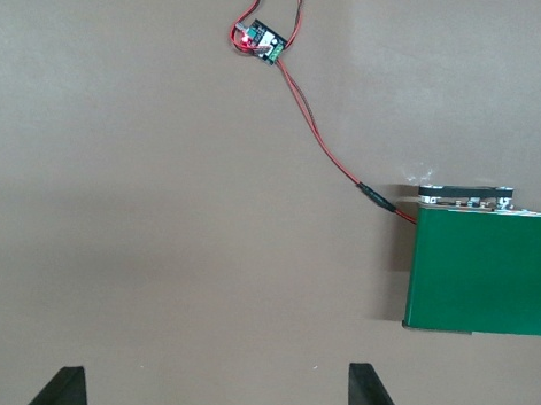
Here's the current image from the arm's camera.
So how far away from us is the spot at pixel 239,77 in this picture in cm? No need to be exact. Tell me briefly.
It's about 57 centimetres away.
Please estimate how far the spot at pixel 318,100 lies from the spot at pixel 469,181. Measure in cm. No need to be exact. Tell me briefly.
My estimate is 22 centimetres.
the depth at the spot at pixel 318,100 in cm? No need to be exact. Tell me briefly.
The camera is 57 centimetres from the spot at pixel 318,100.
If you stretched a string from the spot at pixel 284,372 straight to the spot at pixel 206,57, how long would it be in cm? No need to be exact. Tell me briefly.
Straight line: 45 centimetres.
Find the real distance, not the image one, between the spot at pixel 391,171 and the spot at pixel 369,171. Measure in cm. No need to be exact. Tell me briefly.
My estimate is 3 centimetres.
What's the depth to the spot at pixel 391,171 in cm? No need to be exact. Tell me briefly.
59 centimetres, roughly.
